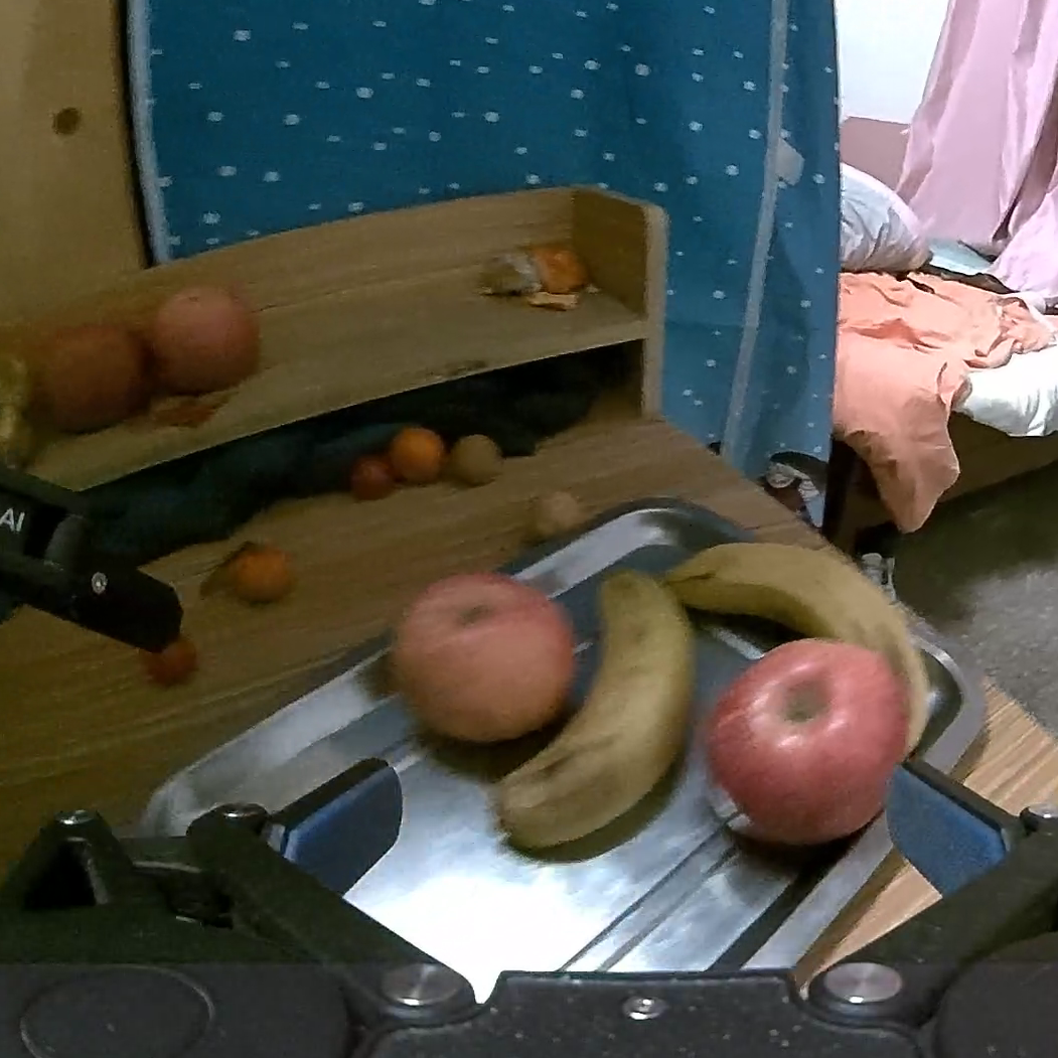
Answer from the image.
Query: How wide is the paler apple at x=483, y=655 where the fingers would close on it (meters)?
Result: 0.067
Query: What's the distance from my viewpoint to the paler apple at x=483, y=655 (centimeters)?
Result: 25.6
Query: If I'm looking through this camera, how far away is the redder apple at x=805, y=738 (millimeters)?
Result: 225
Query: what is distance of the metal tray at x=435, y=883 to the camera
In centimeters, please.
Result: 23.8
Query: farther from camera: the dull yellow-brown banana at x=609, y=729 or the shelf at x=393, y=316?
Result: shelf
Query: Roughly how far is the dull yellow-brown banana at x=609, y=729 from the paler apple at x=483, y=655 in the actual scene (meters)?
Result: 0.050
